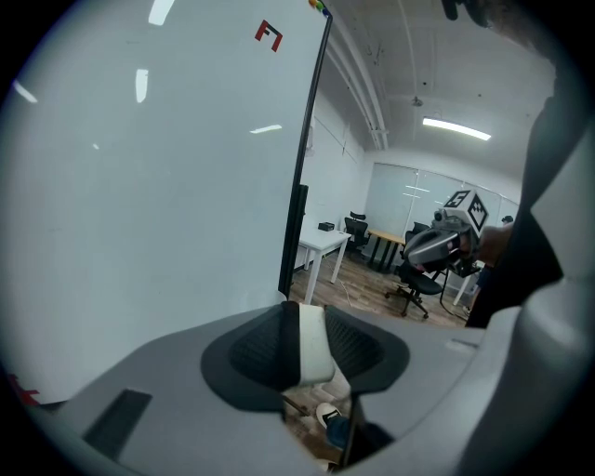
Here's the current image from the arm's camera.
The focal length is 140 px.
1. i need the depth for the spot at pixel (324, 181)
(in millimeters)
2071
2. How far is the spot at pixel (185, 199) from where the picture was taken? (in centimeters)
13.1
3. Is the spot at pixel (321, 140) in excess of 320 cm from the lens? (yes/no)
No.
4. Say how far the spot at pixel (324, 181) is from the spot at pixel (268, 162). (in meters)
2.055
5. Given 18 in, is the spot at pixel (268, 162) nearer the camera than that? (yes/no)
Yes.
